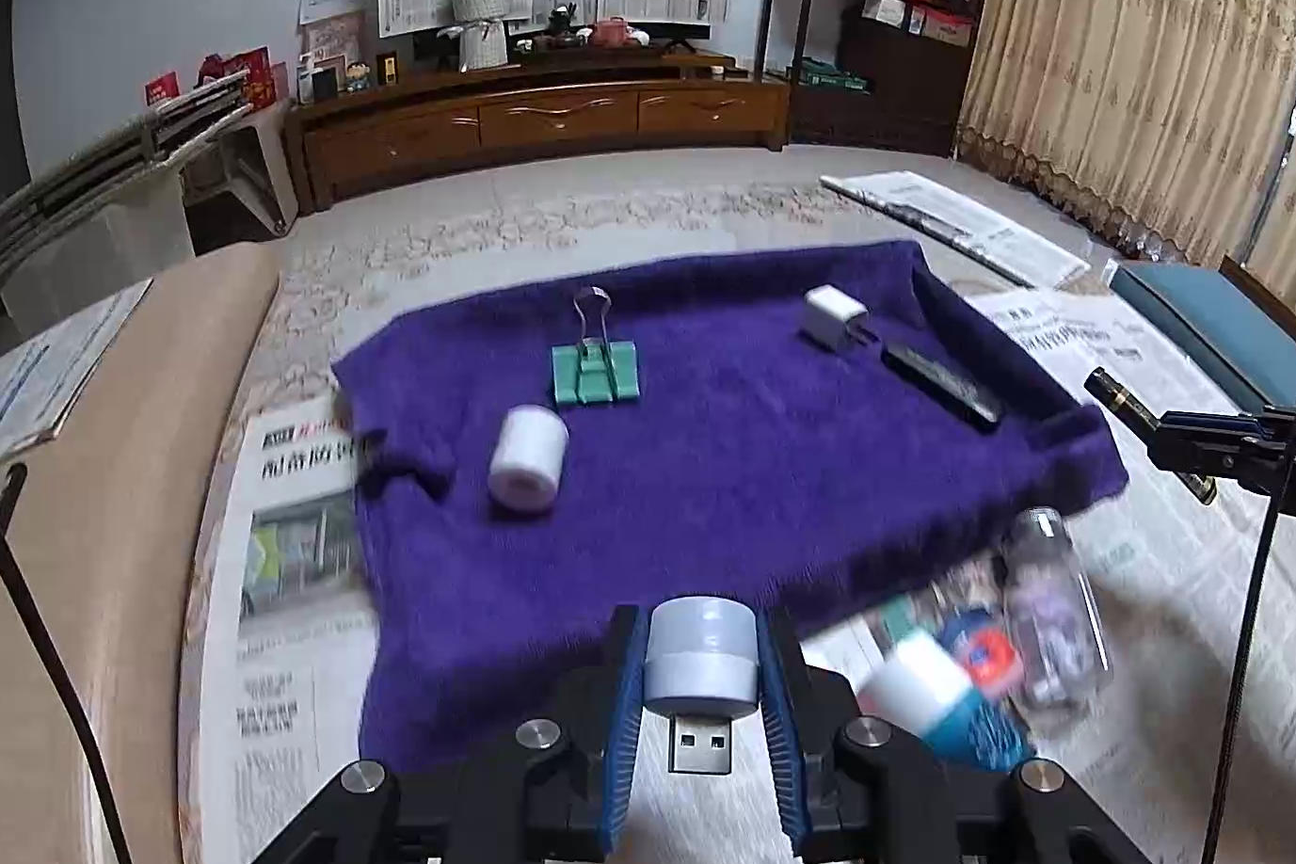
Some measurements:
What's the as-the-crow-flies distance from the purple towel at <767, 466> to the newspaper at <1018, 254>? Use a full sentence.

The distance of the purple towel at <767, 466> from the newspaper at <1018, 254> is about 17.5 inches.

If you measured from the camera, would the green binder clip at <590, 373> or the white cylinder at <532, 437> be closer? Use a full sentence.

Depth-wise, of the green binder clip at <590, 373> and the white cylinder at <532, 437>, the nearer is the white cylinder.

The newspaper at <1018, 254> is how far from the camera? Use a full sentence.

In this image, the depth of the newspaper at <1018, 254> is roughly 19.6 inches.

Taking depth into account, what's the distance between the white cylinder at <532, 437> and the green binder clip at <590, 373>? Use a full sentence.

The white cylinder at <532, 437> and the green binder clip at <590, 373> sit about 2.5 inches from each other.

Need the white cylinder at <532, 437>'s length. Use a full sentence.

Physically, the white cylinder at <532, 437> is about 1.7 inches in length.

